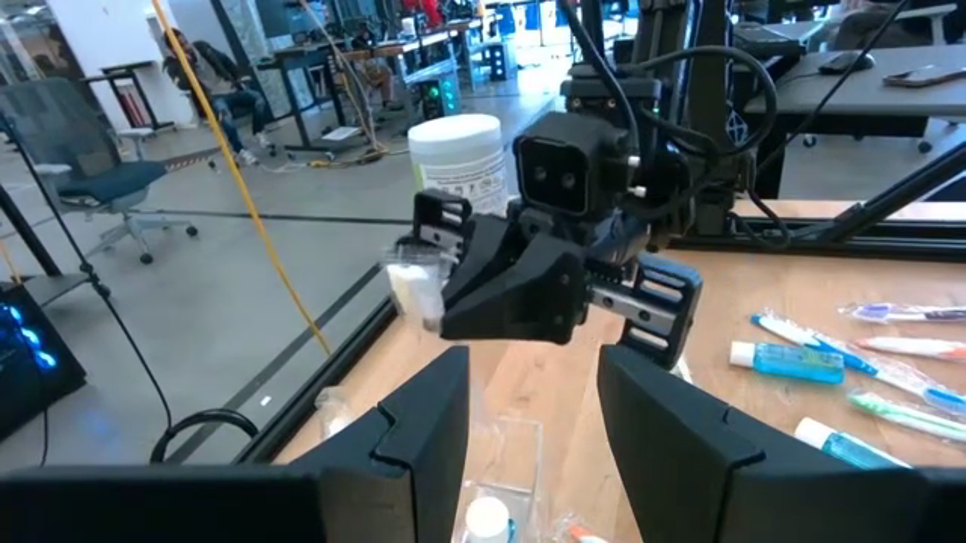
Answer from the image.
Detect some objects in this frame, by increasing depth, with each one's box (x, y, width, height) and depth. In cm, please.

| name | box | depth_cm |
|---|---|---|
| packaged toothbrush | [848, 391, 118, 51] | 38.7 |
| clear plastic box | [453, 418, 90, 125] | 41.4 |
| packaged toothbrush | [752, 311, 214, 105] | 42.5 |
| blue liquid bottle | [731, 341, 113, 44] | 43.6 |
| packaged toothbrush | [856, 336, 110, 26] | 44.3 |
| packaged toothbrush | [839, 303, 127, 20] | 50.0 |
| smartphone | [883, 65, 83, 22] | 94.8 |
| black computer mouse | [818, 51, 57, 24] | 109.3 |
| office chair | [0, 78, 198, 186] | 300.3 |

